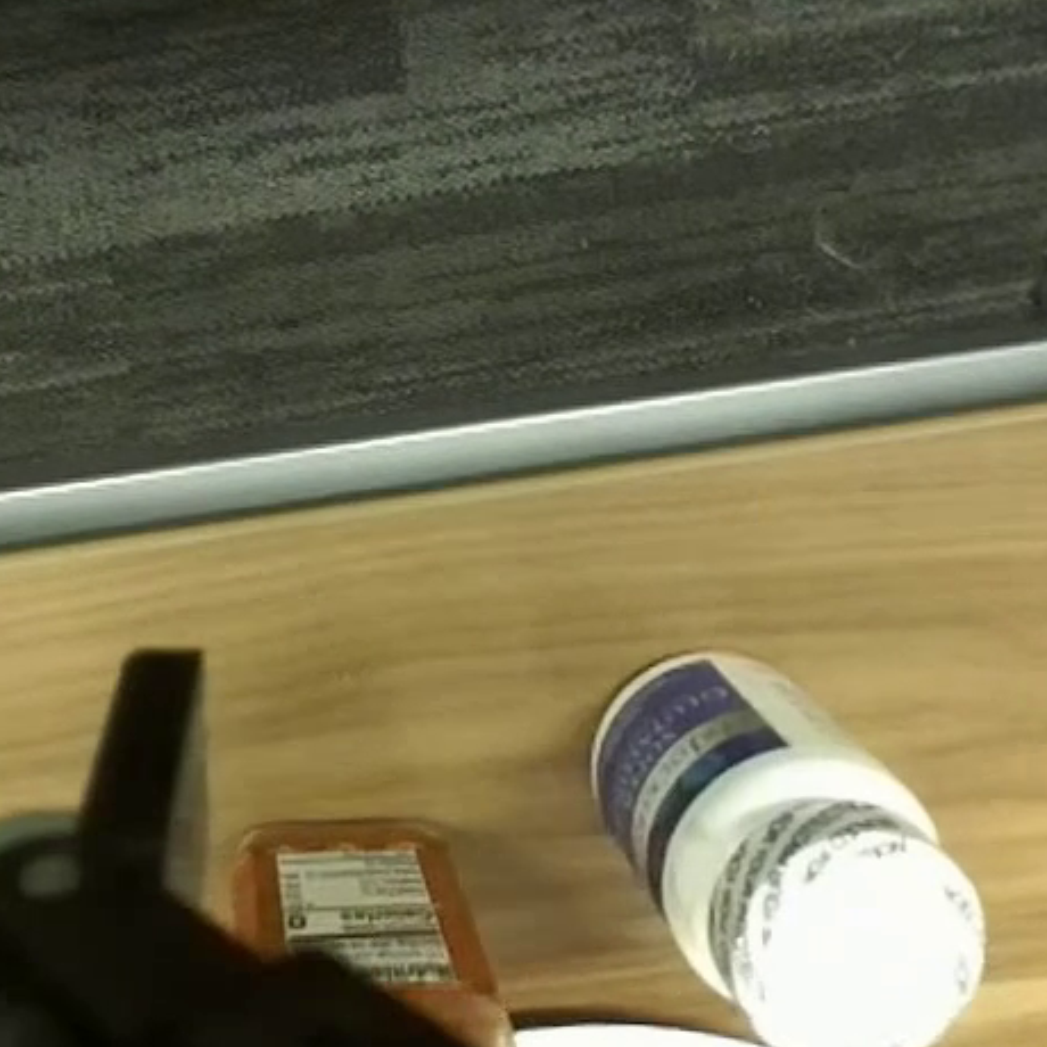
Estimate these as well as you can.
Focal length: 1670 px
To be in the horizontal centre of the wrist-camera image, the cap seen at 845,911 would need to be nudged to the left.
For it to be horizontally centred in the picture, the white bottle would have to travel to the left.
